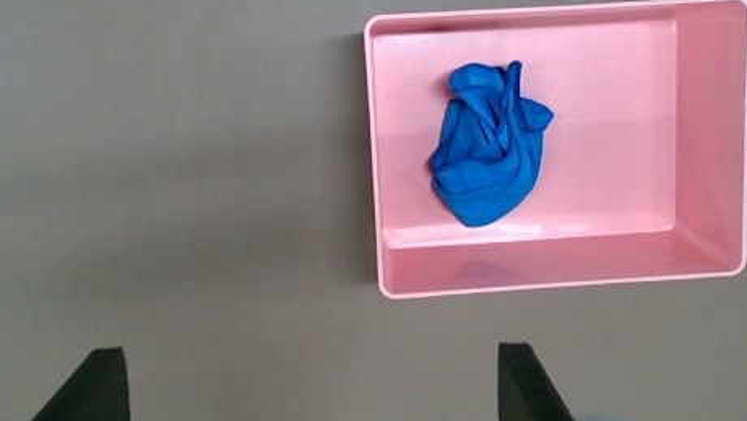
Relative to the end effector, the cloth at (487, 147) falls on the right.
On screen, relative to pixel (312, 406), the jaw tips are higher.
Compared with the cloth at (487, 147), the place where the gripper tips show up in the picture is lower.
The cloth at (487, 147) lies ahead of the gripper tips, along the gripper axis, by 42 cm.
